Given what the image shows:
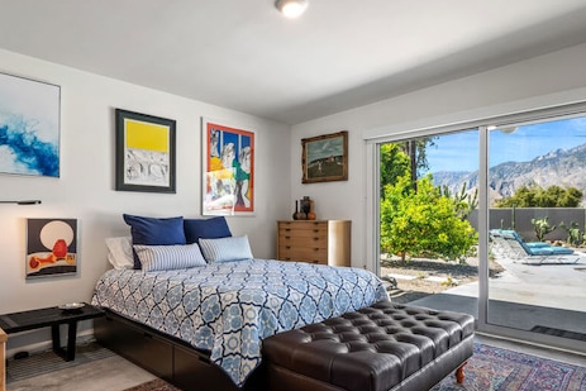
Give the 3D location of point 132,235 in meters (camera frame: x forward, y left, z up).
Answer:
(3.51, 1.55, -0.40)

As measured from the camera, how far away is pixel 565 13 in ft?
8.97

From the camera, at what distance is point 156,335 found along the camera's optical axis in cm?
259

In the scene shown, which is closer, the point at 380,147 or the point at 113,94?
the point at 113,94

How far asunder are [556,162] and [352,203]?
2120mm

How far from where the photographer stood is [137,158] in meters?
3.84

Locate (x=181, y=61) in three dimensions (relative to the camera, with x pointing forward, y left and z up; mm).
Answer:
(3352, 989, 1173)

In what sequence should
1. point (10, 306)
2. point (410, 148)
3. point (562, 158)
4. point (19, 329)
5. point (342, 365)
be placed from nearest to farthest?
point (342, 365) → point (19, 329) → point (10, 306) → point (562, 158) → point (410, 148)

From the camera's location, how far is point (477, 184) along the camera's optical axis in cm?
387

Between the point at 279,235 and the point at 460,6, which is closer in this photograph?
the point at 460,6

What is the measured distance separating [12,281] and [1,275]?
0.30ft

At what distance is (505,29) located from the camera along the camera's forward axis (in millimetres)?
2926

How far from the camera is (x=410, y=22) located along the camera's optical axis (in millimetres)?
2772

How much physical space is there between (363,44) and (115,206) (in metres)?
2.74

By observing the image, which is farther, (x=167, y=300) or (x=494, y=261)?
(x=494, y=261)

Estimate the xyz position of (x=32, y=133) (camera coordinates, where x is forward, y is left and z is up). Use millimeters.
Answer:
(3131, 2225, 523)

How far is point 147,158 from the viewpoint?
12.9ft

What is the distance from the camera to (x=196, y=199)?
4.38 m

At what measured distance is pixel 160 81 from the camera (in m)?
3.82

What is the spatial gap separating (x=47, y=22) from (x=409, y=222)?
3.93m

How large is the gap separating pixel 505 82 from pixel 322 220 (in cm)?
235

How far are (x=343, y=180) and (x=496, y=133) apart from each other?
1788 mm

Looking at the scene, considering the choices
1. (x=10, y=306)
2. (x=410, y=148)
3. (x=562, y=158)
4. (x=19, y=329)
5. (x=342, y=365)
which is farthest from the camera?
(x=410, y=148)
